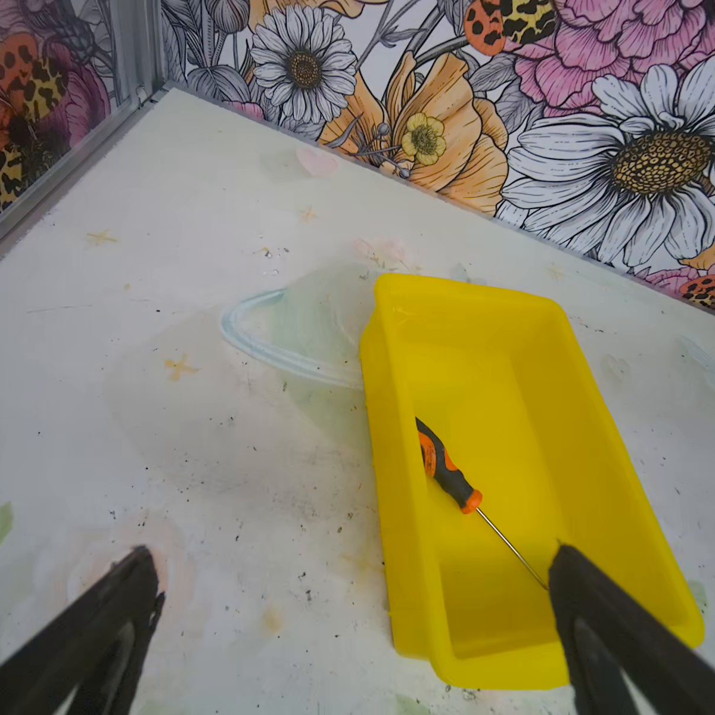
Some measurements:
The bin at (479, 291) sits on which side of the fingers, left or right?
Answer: Right
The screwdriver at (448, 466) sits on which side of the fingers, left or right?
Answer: Right
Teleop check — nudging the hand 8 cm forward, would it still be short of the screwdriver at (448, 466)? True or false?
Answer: True
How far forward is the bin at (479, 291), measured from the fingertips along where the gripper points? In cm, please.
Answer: ~26.6 cm
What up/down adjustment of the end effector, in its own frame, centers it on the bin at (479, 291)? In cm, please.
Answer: 2.8 cm down
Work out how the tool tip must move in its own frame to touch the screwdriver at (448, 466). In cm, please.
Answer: 7.1 cm to the right, 12.3 cm down, 16.9 cm forward
